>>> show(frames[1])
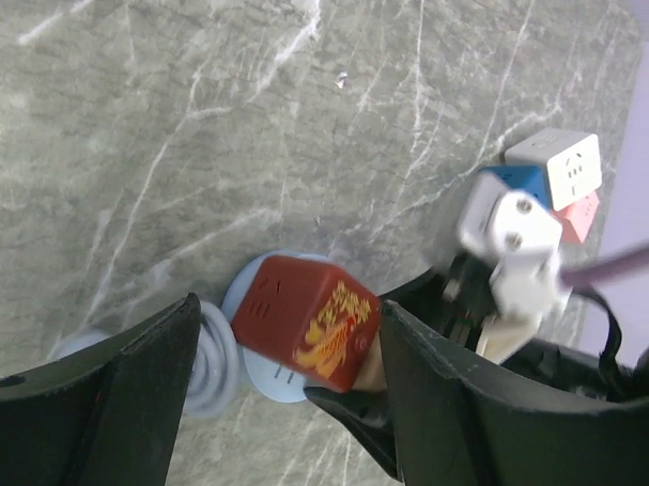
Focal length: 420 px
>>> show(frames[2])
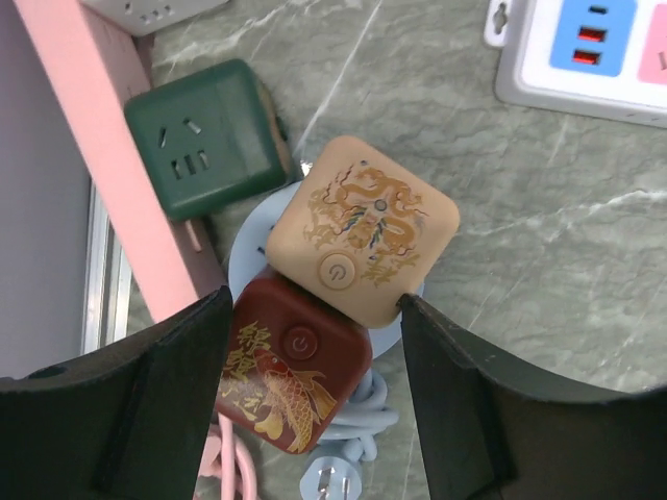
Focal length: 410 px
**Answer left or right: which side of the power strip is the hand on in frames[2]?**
Left.

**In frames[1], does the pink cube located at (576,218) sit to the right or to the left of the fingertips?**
Right.

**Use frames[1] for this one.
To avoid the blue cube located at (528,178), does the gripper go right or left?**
Left.

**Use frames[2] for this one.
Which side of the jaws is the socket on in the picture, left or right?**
Right.

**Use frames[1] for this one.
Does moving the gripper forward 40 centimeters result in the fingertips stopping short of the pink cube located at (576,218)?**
Nope.

